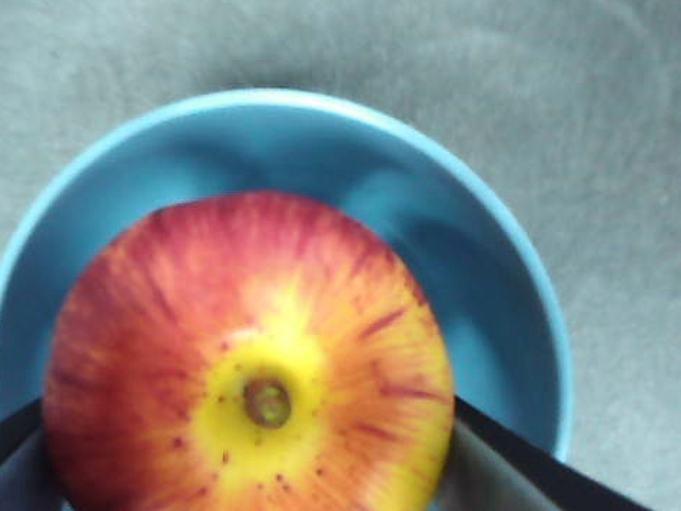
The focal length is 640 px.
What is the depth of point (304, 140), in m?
0.143
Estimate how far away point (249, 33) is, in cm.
18.3
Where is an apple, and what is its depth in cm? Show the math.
Position in the image: (248, 395)
Edge pixels: (43, 396), (452, 396)
Size in the image = 452 − 43 = 409 px
True size ≈ 6.5 cm
Distance = focal length × true size ÷ size in the image = 640 × 6.5 ÷ 409 = 10.2 cm
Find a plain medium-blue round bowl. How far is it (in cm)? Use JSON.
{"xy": [331, 149], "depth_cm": 14.4}
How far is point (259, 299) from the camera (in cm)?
9.6
